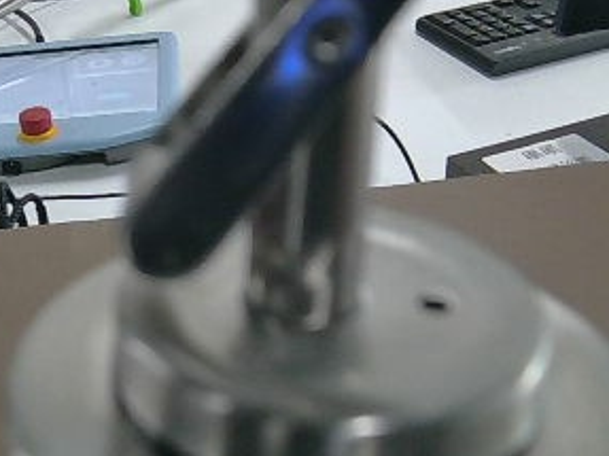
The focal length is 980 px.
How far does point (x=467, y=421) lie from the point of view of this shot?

5.2 in.

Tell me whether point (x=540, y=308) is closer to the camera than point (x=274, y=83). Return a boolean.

False

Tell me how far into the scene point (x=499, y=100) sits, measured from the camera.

36.7 in.

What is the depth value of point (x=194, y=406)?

5.2 in.

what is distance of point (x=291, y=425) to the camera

5.0 in.

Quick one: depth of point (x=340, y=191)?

5.3 in.

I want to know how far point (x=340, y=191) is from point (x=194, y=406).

1.4 in.

